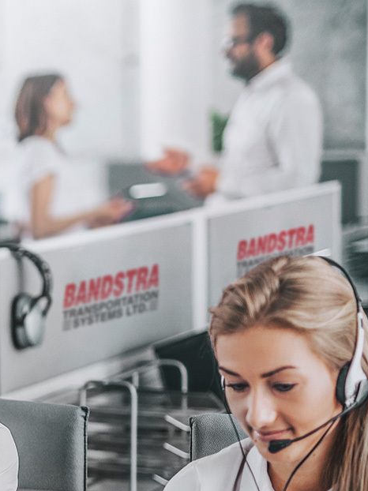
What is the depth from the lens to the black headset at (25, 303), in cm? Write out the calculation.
Edges: (17, 245), (27, 348)
Real span across the view ≈ 21.6 cm
Apparent span = √((27 - 17)² + (348 - 245)²) = 103 px
Focal length ≈ 2460 px
Distance = focal length × real span / apparent span = 2460 × 21.6 / 103 = 515.9 cm
